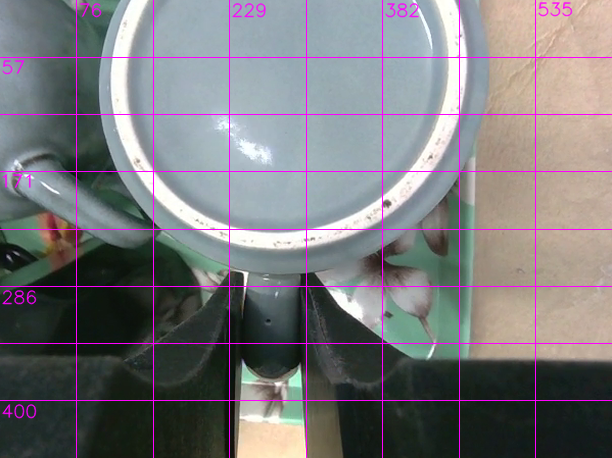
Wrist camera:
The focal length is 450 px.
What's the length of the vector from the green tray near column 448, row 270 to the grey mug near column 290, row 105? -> About 0.121 meters
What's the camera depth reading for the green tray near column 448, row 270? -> About 0.201 meters
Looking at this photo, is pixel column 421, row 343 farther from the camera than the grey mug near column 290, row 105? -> Yes
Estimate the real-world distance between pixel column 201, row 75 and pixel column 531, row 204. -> About 0.155 meters
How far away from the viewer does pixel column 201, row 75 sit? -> About 0.116 meters
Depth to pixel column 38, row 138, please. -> About 0.144 meters
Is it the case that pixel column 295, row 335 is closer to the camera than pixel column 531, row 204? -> Yes
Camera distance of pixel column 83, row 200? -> About 0.152 meters
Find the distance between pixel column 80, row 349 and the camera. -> About 0.147 meters
